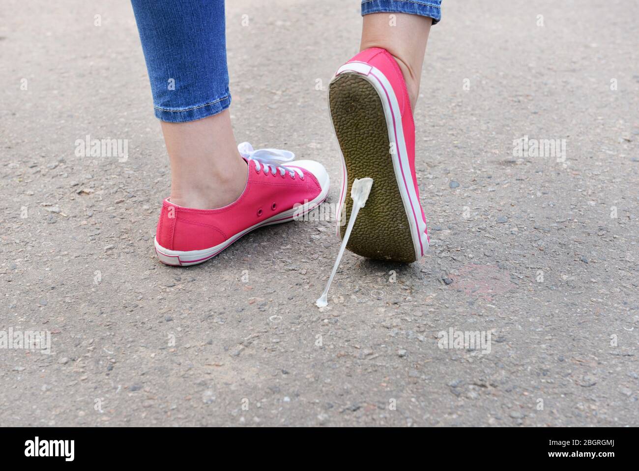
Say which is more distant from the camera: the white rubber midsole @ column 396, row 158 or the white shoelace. white shoelace
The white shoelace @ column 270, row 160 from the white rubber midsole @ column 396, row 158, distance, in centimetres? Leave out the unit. 27.3
